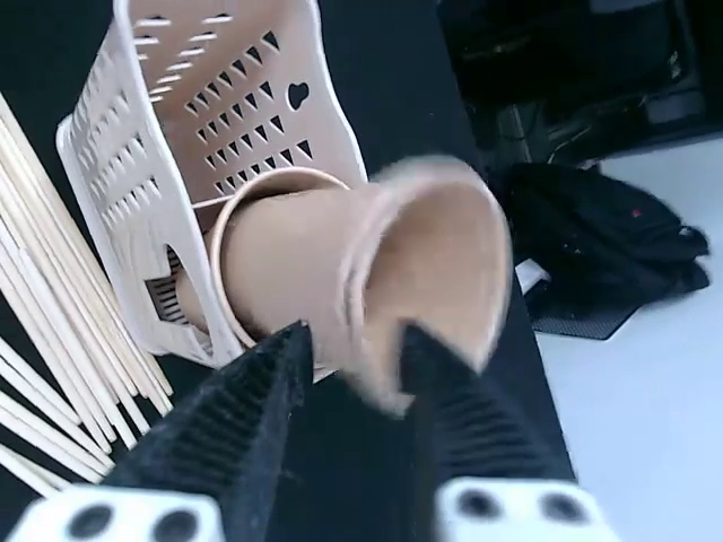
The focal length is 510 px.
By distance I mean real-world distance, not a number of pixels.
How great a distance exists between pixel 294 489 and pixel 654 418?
65.5 centimetres

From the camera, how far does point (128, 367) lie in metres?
0.30

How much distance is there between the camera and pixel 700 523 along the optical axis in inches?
25.15

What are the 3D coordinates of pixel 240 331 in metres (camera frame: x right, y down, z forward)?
(-0.042, 0.025, 0.188)

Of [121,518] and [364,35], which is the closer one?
[121,518]

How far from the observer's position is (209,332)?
20.0 centimetres

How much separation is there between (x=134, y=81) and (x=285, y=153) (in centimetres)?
8.5

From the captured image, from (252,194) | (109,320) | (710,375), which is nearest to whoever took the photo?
(252,194)

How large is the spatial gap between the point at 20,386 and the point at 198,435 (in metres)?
0.23

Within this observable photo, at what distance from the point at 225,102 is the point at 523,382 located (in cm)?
39.4

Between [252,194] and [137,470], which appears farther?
[252,194]

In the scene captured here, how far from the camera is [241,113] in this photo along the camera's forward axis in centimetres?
25.9

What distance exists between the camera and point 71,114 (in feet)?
0.94

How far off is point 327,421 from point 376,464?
0.197 feet

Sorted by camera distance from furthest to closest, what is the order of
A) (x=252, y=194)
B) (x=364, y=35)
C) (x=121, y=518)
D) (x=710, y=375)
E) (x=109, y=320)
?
(x=710, y=375)
(x=364, y=35)
(x=109, y=320)
(x=252, y=194)
(x=121, y=518)

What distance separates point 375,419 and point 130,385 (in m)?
0.19

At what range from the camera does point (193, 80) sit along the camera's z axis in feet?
0.86

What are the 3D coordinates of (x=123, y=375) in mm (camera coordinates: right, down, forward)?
(-133, 65, 297)

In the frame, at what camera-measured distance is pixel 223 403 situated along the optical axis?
101 millimetres

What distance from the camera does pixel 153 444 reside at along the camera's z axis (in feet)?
0.29

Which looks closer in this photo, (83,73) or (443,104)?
(83,73)

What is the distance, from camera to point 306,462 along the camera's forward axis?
368 millimetres

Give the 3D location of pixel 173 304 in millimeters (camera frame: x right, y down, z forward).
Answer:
(-86, 19, 244)
